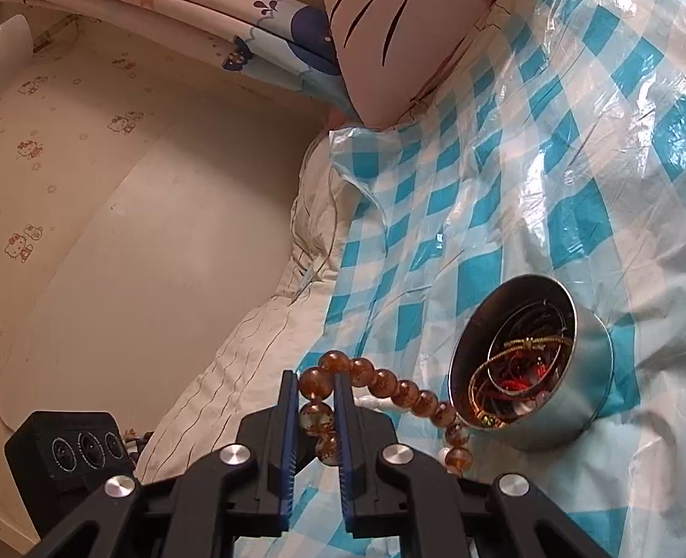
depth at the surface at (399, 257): 55.9 cm
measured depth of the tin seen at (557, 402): 15.5 cm
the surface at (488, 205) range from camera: 38.0 cm
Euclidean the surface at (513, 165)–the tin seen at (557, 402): 27.8 cm
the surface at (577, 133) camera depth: 26.0 cm
